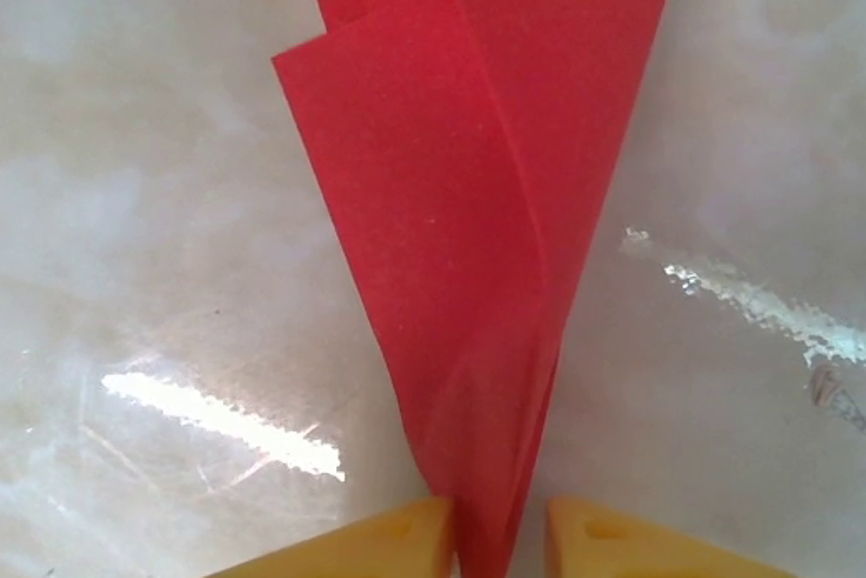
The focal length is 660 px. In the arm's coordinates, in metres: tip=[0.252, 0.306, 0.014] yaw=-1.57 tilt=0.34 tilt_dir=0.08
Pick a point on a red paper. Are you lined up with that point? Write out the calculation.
Red paper: pixel (460, 105)
Going straight down, the gripper lands at: (501, 524)
Offset right in the picture ≈ -0.005 m
Offset up in the picture ≈ 0.059 m
Picture right, in the arm's axes = (cos(yaw), sin(yaw)) = (cos(-1.57), sin(-1.57)) = (0.001, -1.000)
Picture up, in the arm's axes = (-sin(yaw), cos(yaw)) = (1.000, 0.001)
Move = offset right × picture right + offset up × picture up = -0.005 × (0.001, -1.000) + 0.059 × (1.000, 0.001) = (0.059, 0.005) m
New position = tip + move = (0.252, 0.306) + (0.059, 0.005) = (0.311, 0.311) m
Length of the move = √(0.059² + 0.005²) = 0.059 m
Lined up (within 0.02 m)? 0.059 ≥ 0.02, so no
